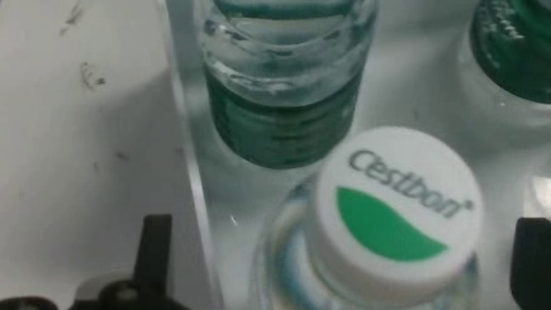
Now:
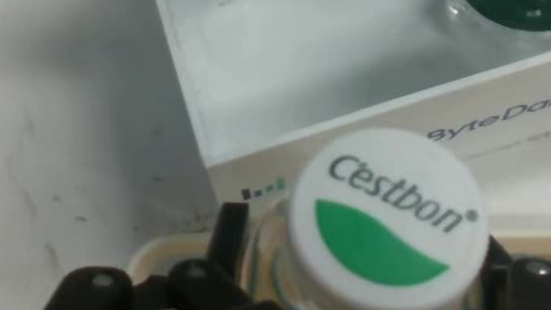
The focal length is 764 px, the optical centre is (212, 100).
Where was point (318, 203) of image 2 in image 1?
moved
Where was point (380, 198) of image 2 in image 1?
moved
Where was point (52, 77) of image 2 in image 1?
[69, 283]
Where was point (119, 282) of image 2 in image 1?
on the gripper
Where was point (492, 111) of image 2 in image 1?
out of view
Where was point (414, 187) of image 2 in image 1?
moved
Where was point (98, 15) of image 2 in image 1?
[128, 208]
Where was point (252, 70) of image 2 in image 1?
hidden
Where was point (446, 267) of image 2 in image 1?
moved
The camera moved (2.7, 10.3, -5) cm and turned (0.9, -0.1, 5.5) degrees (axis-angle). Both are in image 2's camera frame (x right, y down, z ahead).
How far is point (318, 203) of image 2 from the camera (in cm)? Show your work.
In image 1: it moved, so can't triangulate
Estimated depth ≈ 14.0 cm
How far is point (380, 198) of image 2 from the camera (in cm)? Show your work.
In image 1: it moved, so can't triangulate
Estimated depth ≈ 14.0 cm
